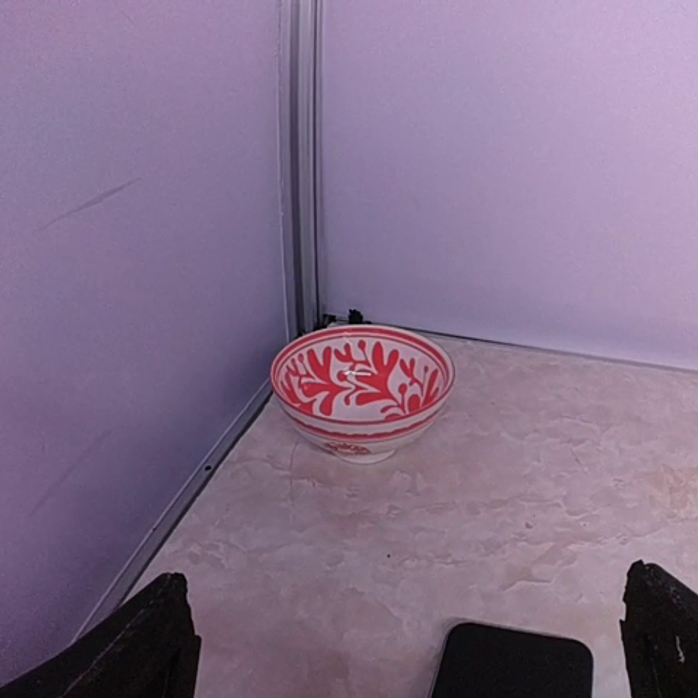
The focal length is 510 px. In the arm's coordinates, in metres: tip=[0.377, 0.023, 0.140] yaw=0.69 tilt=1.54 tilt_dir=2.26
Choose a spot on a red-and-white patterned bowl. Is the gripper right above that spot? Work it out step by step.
Red-and-white patterned bowl: pixel (362, 388)
Going straight down, the gripper lands: below the image
Offset right in the image ≈ -0.023 m
Offset up in the image ≈ 0.250 m
Image right, in the arm's axes = (cos(yaw), sin(yaw)) = (cos(0.69), sin(0.69)) = (0.771, 0.637)
Image up, in the arm's axes = (-sin(yaw), cos(yaw)) = (-0.637, 0.771)
Move = offset right × image right + offset up × image up = -0.023 × (0.771, 0.637) + 0.250 × (-0.637, 0.771) = (-0.177, 0.178) m
Goal = tip + move = (0.377, 0.023) + (-0.177, 0.178) = (0.200, 0.201) m
Distance to move = √((-0.177)² + 0.178²) = 0.251 m
Lined up (within 0.02 m)? 0.251 ≥ 0.02, so no
